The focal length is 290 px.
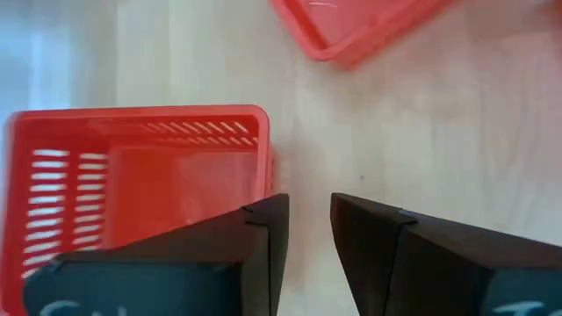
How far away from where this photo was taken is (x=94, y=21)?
0.740ft

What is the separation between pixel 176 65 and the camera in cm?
19.9

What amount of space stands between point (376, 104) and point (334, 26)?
0.05 m

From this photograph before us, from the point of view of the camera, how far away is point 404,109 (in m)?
0.15

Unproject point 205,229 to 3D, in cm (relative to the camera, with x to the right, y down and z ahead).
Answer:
(-1.5, 1.3, 5.6)

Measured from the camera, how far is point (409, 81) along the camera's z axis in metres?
0.15

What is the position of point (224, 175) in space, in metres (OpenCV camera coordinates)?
(-0.036, 0.009, 0.175)

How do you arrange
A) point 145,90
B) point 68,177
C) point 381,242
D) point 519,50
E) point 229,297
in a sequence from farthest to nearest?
point 145,90 → point 68,177 → point 519,50 → point 381,242 → point 229,297

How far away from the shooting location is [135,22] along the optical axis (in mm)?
213

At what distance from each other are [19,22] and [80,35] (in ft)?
0.25

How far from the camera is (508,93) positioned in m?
0.14

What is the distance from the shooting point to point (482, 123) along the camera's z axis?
14.3 cm

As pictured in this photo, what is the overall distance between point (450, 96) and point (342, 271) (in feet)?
0.36

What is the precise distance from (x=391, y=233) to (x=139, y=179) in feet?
0.58

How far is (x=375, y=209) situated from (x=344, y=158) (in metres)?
0.09

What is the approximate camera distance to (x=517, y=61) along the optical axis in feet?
0.46

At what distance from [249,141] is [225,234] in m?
0.11

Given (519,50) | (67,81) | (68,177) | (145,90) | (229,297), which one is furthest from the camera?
(67,81)

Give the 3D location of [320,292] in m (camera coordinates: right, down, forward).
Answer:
(0.021, 0.074, 0.160)

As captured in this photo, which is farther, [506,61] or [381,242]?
[506,61]

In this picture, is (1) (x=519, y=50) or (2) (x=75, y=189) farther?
(2) (x=75, y=189)

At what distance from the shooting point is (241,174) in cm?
17.2

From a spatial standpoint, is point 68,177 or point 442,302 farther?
point 68,177
